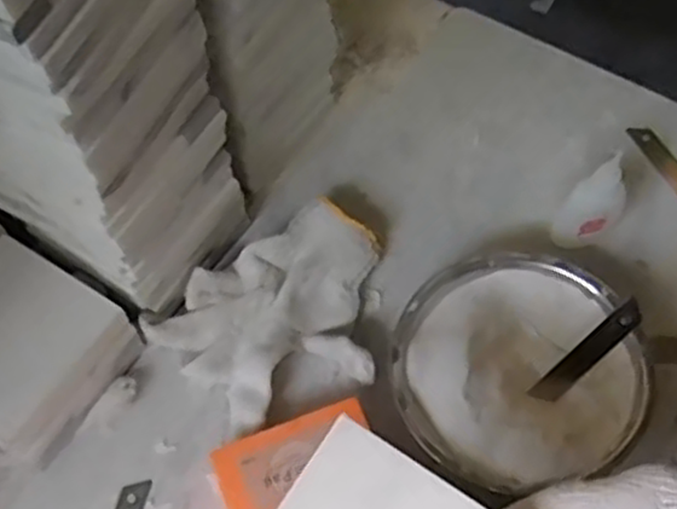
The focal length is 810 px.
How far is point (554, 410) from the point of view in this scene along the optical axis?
477 mm

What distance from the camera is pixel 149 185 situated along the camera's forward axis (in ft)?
1.417

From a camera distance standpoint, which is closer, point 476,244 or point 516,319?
point 516,319

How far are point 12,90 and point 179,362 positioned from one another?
0.232 m

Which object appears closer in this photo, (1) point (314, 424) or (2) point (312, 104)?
(1) point (314, 424)

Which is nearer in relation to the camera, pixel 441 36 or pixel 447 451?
pixel 447 451

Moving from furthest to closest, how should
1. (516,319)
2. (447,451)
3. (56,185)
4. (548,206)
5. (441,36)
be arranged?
(441,36) > (548,206) > (516,319) > (447,451) > (56,185)

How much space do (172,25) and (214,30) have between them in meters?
0.070

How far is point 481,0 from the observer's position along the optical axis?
1.761 m

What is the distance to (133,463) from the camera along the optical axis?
0.496 m

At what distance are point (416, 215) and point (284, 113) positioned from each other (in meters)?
0.119

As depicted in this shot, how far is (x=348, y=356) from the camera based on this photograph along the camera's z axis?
0.502 meters

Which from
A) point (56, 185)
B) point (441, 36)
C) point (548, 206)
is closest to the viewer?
point (56, 185)

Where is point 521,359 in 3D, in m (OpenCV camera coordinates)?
(0.114, 0.065, 0.499)

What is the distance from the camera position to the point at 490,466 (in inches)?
17.75

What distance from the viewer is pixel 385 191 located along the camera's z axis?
589mm

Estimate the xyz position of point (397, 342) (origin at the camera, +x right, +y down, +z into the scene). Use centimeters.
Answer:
(3.6, 5.4, 49.0)

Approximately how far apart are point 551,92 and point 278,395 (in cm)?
31.4

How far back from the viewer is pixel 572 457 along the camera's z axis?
17.62 inches

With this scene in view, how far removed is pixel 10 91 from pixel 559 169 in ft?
1.233

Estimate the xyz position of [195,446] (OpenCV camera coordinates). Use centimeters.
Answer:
(-9.0, 12.0, 50.0)

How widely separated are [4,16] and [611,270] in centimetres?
42.0

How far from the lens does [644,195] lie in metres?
0.591
